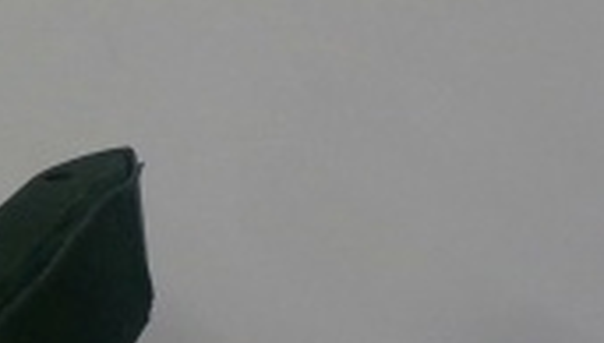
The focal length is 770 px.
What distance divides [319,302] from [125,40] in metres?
0.097

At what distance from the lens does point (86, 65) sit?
8.13 inches

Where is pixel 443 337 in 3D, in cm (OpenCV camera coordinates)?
(3.0, 3.5, 16.2)

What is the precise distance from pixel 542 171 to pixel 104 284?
5.85 inches

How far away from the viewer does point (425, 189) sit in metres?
0.192

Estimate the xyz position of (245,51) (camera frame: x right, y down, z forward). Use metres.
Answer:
(-0.015, -0.034, 0.221)

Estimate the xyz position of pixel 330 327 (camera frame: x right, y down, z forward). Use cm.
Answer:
(0.6, 3.2, 16.0)

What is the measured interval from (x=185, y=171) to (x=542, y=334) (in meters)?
0.090

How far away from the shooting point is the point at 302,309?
162mm

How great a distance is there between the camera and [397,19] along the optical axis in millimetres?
244

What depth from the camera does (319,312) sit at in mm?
162

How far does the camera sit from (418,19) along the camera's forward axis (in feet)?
0.807

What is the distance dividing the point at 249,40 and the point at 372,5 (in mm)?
47

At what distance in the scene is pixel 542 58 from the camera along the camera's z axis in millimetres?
242

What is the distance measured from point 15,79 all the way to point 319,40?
0.084m

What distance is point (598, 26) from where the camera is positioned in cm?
26.2

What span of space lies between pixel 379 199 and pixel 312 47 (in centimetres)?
6.1

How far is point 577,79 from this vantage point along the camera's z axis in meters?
0.236
